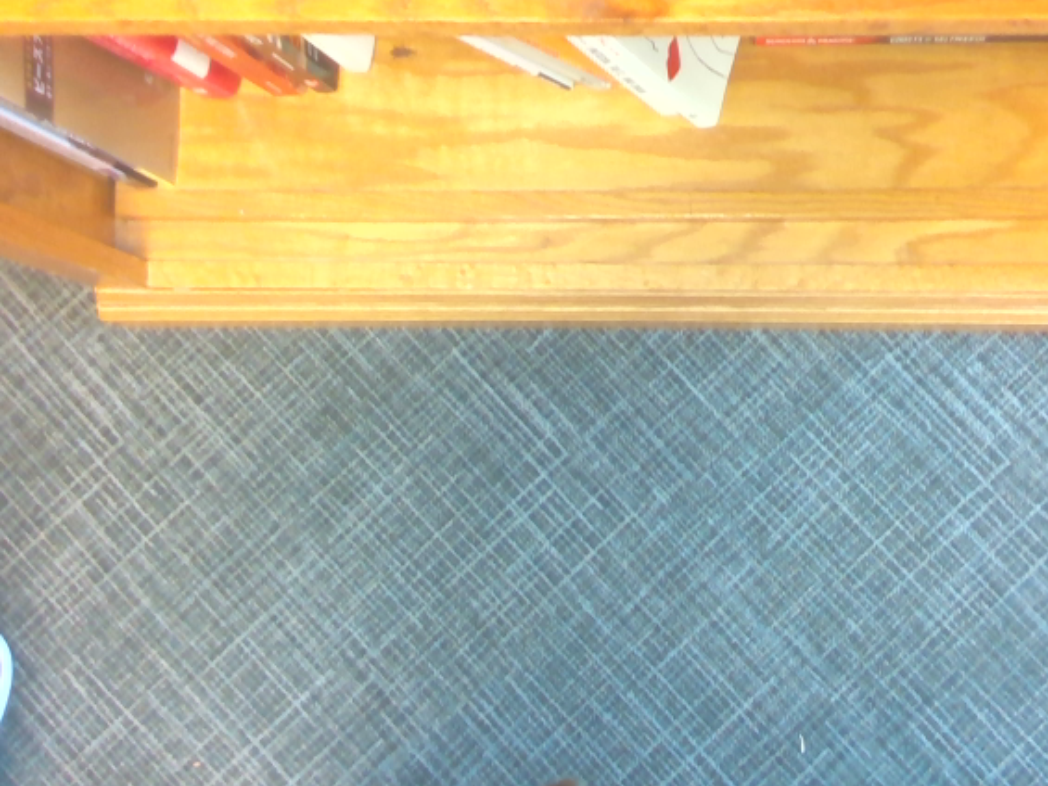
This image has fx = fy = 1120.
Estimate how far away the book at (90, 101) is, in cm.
74.0
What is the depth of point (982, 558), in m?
0.90
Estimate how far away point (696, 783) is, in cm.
88.9
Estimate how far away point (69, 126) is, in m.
0.72
